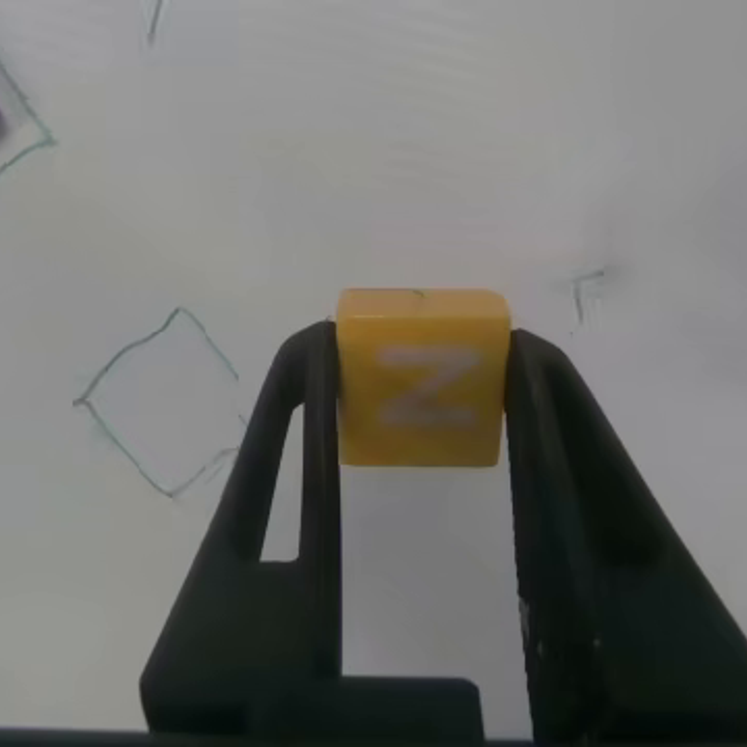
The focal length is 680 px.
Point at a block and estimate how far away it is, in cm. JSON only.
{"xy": [424, 339], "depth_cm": 11.8}
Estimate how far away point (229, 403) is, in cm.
22.1
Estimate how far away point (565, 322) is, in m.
0.218
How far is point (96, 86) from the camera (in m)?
0.185
